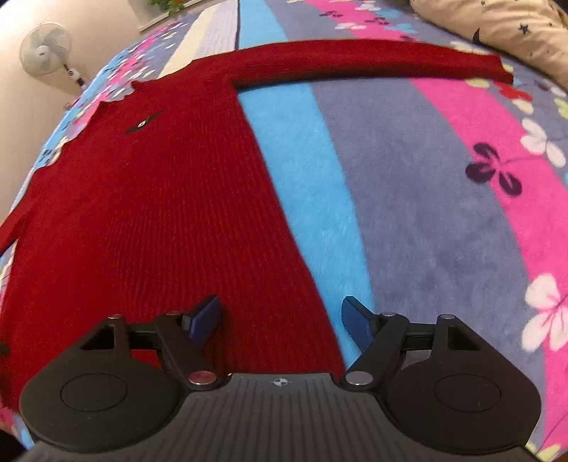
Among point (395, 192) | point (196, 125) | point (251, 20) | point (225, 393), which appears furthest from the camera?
point (251, 20)

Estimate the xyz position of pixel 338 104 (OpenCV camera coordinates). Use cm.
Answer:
(6.3, -14.4, 25.9)

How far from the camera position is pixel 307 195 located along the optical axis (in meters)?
0.209

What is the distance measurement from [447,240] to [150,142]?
34.2cm

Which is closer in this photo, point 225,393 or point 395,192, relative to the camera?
point 225,393

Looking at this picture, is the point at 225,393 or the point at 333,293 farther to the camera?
the point at 333,293

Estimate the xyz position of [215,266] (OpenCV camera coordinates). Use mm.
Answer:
(-47, 21, 191)

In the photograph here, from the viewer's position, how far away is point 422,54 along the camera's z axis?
10.48 inches

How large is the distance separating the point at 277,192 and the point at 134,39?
2.126 meters

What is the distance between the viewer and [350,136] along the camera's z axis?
0.230 m

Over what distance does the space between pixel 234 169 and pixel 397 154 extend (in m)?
0.146

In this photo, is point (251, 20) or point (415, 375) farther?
point (251, 20)

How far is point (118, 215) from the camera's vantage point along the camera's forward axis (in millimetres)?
247

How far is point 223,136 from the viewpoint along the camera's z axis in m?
0.263

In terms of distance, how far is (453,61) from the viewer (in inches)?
9.83

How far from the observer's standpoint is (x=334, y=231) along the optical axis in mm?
188

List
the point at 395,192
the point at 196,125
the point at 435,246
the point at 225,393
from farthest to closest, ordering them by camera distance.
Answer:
the point at 196,125
the point at 395,192
the point at 435,246
the point at 225,393

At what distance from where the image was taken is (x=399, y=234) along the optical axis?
17.3cm

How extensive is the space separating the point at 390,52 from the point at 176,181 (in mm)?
325

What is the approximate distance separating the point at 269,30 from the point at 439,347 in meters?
0.650

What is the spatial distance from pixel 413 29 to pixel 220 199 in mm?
515

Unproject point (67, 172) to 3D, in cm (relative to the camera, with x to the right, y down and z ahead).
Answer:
(-39.3, -12.0, 36.6)

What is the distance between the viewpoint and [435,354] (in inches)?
2.45
